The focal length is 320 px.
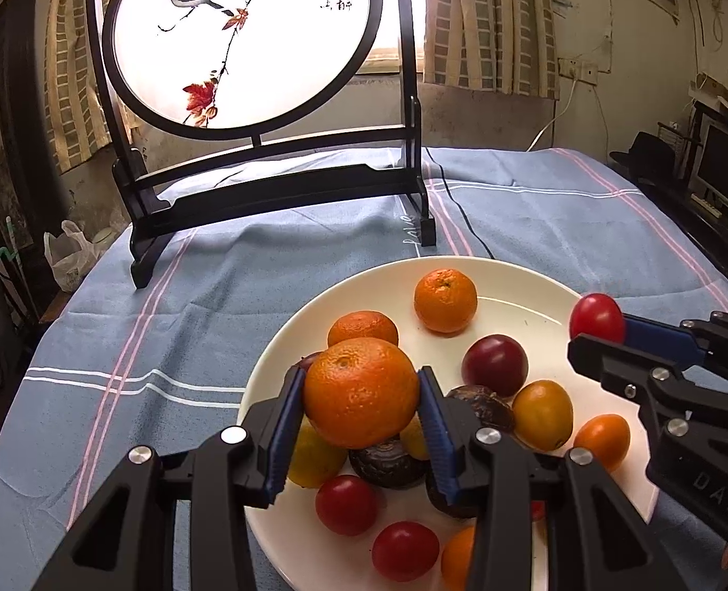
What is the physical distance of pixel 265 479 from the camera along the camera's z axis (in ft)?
0.22

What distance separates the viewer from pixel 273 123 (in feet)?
0.97

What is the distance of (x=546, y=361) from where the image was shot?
0.20 m

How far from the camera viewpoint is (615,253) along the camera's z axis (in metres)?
0.29

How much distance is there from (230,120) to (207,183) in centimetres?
25.1

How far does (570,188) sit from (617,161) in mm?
806

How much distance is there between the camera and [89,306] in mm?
278

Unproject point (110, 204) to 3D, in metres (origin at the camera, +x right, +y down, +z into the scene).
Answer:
(-1.023, -0.368, 0.955)

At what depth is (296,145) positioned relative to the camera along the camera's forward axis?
0.31 m

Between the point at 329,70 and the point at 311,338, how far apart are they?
0.27m

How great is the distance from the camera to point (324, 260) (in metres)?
0.32

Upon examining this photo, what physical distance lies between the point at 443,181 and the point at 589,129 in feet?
3.16

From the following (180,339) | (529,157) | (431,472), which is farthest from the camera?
(529,157)

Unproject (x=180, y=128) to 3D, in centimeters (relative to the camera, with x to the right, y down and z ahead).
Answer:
(-19.6, -17.9, 26.7)

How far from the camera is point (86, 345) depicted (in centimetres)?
23.5

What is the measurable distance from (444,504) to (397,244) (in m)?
0.26

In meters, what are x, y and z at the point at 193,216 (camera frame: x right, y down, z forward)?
(-0.210, -0.097, 0.346)

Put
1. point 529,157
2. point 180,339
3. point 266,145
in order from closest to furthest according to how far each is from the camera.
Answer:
point 180,339 → point 266,145 → point 529,157

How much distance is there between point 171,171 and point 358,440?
1.173ft

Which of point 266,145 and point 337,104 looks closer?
point 266,145

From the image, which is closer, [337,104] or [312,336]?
[312,336]

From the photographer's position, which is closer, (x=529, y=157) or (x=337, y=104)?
(x=529, y=157)

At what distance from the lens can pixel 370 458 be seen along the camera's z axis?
14.4cm
